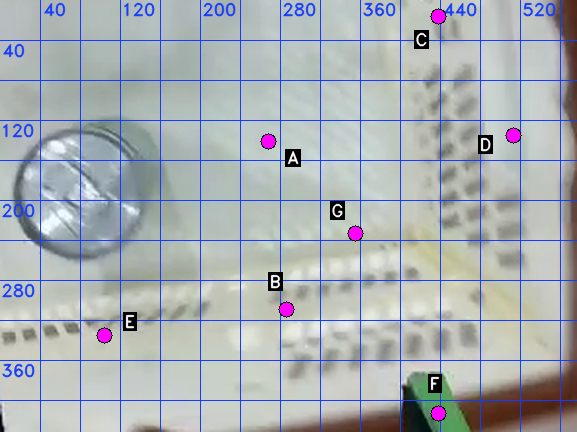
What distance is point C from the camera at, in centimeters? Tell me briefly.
I'd estimate 29.9 cm.

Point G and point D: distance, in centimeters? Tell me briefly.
They're about 17.2 cm apart.

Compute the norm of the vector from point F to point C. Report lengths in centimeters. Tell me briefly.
Around 21.7 cm.

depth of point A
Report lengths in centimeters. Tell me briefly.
Estimated at 39.1 cm.

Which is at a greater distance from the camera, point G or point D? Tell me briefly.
Point G is further.

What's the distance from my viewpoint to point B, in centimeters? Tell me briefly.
About 33.2 cm.

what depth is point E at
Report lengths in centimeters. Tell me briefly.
Around 32.9 cm.

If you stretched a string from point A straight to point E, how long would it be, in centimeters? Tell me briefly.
Close to 13.9 cm.

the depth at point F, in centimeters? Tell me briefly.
Roughly 12.3 cm.

